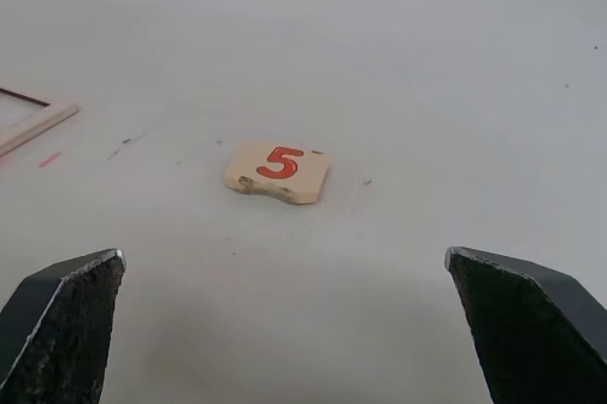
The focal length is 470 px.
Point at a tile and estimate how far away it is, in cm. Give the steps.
Position in the image: (286, 173)
Endpoints: (228, 166), (323, 180)
Apparent size = sqrt((323 - 228)**2 + (180 - 166)**2) = 96 px
Real size ~ 3.5 cm
Depth = focal length * real size / apparent size = 470 * 3.5 / 96 = 17.1 cm
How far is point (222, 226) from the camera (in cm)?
15.5
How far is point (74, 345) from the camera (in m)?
0.074
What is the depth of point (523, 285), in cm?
7.5
